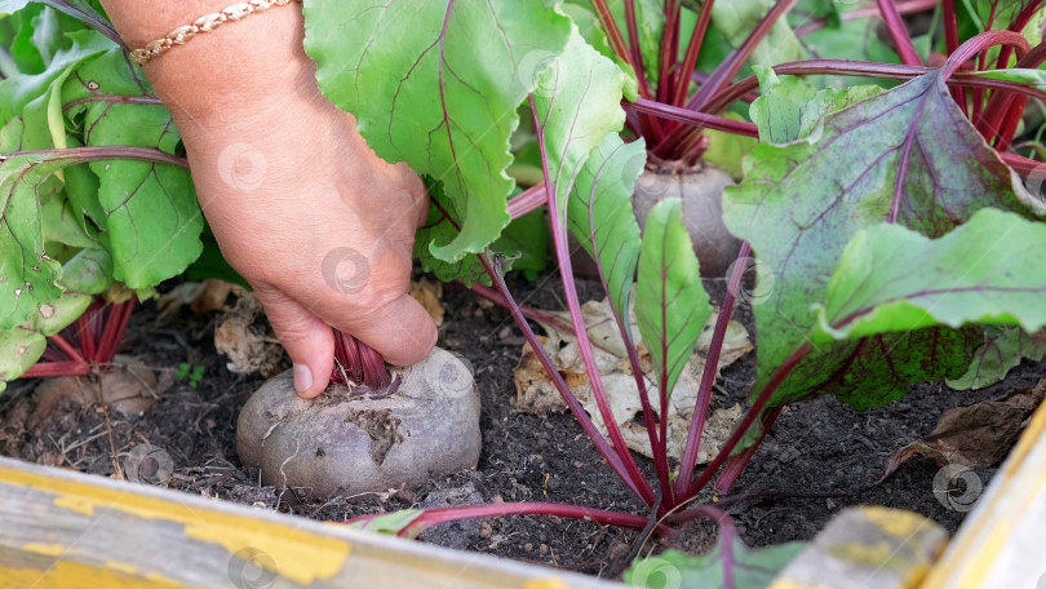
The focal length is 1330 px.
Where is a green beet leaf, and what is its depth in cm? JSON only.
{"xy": [850, 202], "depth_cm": 45.8}
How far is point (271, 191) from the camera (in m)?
0.49
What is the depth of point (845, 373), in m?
0.47
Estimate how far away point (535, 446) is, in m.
0.57
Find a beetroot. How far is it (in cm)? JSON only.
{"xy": [363, 430], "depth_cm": 55.0}
